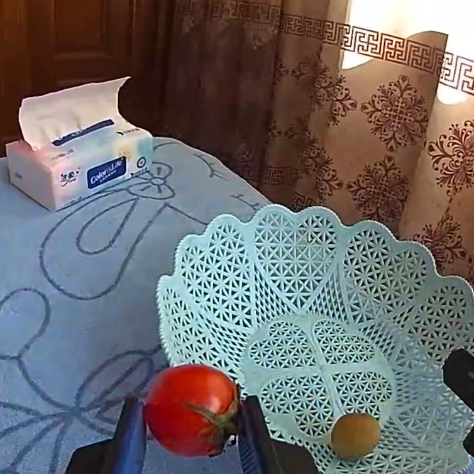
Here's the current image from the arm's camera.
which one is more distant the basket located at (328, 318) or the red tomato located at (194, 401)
The basket

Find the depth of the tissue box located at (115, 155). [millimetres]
Approximately 404 millimetres

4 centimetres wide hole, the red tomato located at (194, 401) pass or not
Yes

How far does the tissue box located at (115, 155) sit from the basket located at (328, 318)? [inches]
Approximately 9.9 inches

